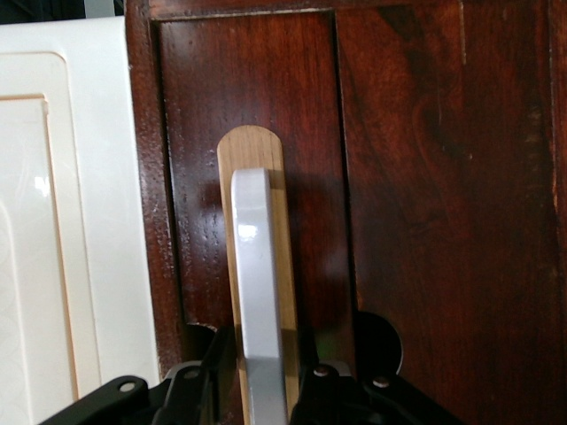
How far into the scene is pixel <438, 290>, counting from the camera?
15.9 cm
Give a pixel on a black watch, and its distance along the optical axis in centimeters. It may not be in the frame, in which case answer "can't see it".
can't see it
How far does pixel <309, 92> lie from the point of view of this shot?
15.3 cm
